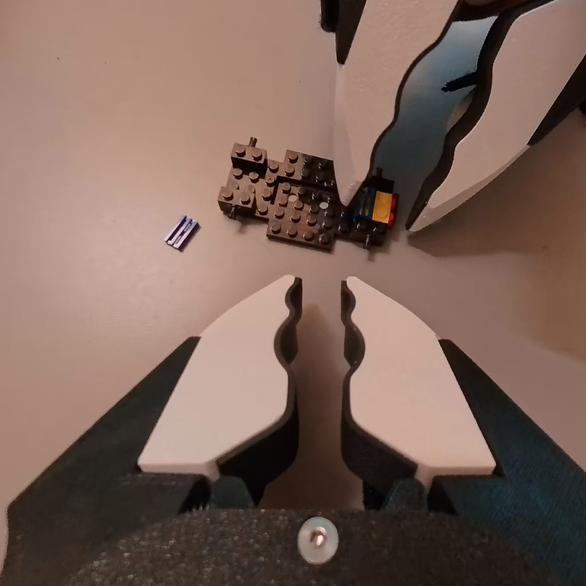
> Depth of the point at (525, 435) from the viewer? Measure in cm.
6.4 centimetres.
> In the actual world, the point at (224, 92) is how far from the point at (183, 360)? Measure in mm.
163 millimetres.
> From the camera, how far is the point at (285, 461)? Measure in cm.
7.3 centimetres.
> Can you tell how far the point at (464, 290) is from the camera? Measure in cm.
16.4 centimetres.
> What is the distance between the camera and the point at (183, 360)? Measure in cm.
8.7 centimetres.
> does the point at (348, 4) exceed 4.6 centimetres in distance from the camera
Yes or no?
Yes.
